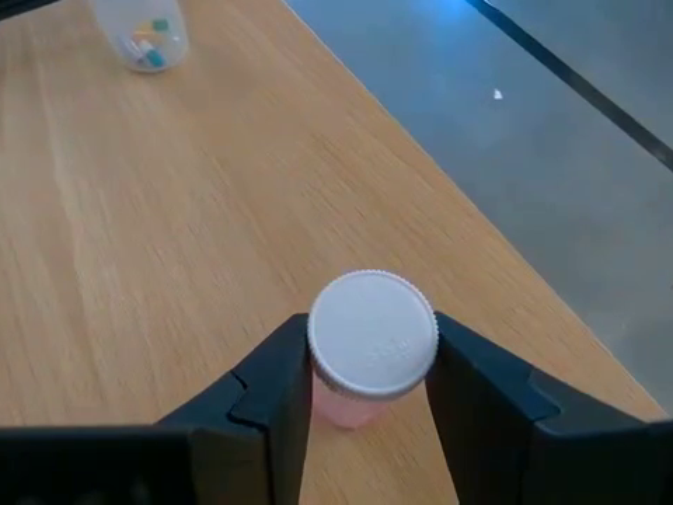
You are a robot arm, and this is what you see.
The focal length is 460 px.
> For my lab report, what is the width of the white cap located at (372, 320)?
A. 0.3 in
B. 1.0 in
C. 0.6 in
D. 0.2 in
B
